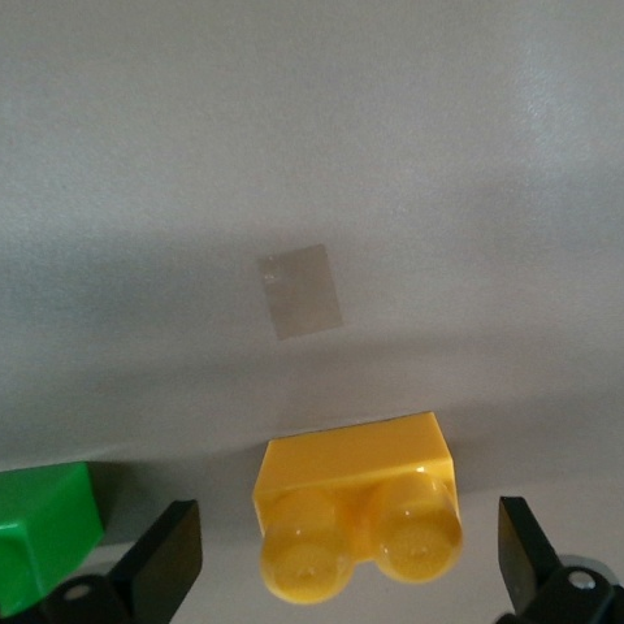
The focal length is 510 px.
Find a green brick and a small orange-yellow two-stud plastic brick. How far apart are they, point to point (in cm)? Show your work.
Green brick: pixel (31, 520), depth ≈ 15.2 cm
Small orange-yellow two-stud plastic brick: pixel (346, 497), depth ≈ 16.0 cm
Offset across the image ≈ 9.6 cm
Depth offset = 16.0 - 15.2 = 0.8 cm
Distance = sqrt(offset across the image^2 + depth offset^2) = sqrt(9.6^2 + 0.8^2) = 9.6 cm
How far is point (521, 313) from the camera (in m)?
0.189
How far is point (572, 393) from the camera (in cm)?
19.7
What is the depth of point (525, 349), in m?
0.192
